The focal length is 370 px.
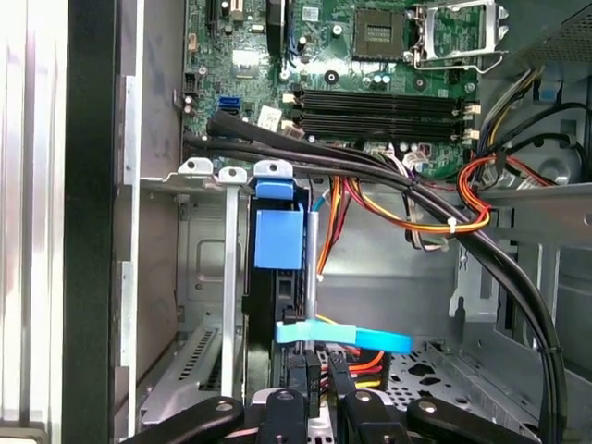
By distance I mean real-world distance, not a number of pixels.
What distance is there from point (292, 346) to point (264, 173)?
81mm

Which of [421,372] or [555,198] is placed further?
[421,372]

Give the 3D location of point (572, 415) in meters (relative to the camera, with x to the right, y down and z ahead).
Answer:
(0.154, 0.106, 0.202)

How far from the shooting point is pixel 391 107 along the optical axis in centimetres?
30.0

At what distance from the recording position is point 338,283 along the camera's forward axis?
0.326 metres

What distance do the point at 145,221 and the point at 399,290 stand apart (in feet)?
0.726

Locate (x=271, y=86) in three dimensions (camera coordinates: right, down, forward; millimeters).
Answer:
(-20, -114, 299)

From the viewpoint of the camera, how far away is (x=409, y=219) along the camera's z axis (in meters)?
0.262

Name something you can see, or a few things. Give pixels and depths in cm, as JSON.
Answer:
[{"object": "disk", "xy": [277, 269], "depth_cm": 16.9}]

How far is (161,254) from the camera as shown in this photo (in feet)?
0.865

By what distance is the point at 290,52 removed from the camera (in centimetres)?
29.2

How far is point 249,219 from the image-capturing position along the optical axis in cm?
16.8

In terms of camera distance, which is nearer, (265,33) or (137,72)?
(137,72)

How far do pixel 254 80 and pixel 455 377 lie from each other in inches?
10.87

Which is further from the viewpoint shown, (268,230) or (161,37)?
(161,37)

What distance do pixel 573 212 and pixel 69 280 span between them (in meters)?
0.255

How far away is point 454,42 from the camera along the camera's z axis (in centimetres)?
30.5

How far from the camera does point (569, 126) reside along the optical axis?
1.056ft
